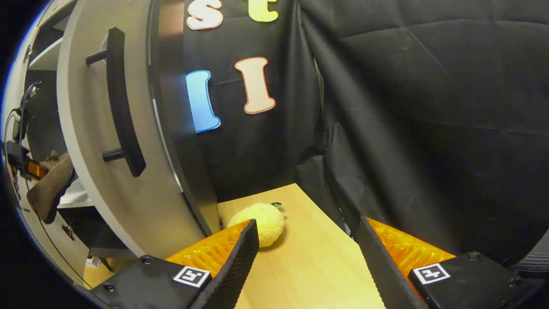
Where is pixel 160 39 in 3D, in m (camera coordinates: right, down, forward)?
(-0.231, -0.236, 0.286)

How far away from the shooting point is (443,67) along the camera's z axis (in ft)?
1.239

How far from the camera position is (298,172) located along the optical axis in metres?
1.117

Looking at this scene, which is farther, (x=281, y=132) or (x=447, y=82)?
(x=281, y=132)

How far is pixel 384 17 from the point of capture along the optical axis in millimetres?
476

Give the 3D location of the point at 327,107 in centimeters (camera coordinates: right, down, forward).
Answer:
(26.3, -27.0, 98.1)

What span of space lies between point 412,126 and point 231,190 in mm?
862

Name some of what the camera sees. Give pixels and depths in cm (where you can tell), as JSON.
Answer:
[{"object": "black bar handle", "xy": [120, 101]}, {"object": "wooden floor", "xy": [306, 281], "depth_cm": 44.4}, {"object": "held shoe", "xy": [48, 188]}]

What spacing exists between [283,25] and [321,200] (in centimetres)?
111.0

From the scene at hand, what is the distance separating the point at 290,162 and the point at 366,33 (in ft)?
2.645

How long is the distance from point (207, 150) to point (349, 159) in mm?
666

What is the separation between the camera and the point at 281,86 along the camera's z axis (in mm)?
994

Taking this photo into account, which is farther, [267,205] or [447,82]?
[267,205]

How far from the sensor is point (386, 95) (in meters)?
0.617

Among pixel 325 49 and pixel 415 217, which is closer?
pixel 415 217

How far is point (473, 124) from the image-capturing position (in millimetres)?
351

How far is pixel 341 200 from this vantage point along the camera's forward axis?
0.970 meters

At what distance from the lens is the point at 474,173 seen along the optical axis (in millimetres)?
376
